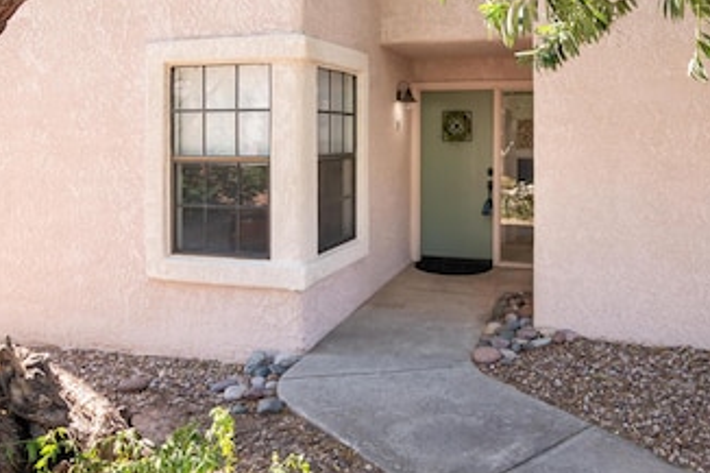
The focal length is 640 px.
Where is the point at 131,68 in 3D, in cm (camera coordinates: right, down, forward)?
(-213, -164, 618)

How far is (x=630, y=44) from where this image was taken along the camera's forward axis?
5722mm

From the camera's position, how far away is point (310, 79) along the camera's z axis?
576 centimetres

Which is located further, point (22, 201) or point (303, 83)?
point (22, 201)

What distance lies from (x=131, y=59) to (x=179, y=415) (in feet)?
10.8

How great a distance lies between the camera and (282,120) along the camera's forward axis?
18.8 ft

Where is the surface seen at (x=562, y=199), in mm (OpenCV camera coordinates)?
(2058, -376, 6146)

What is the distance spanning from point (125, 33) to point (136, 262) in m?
2.20

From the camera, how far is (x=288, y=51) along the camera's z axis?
5.55m

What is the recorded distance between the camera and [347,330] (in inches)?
261

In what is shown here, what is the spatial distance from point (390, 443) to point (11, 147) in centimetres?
491

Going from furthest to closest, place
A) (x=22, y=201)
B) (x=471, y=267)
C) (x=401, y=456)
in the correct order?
(x=471, y=267) > (x=22, y=201) > (x=401, y=456)

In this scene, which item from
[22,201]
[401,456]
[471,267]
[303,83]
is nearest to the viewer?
[401,456]

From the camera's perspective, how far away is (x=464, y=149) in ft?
29.6

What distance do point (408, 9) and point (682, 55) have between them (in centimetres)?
308

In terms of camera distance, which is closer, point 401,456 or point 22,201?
point 401,456

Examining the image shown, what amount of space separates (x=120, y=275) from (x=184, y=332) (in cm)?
85

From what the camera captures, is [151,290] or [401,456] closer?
[401,456]

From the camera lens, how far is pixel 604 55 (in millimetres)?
5821

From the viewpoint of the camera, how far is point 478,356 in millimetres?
5832

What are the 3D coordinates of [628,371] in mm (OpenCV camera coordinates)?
(2334, 1125, 5451)

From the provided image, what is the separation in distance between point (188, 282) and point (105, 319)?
3.33ft

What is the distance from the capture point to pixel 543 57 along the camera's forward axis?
15.2ft
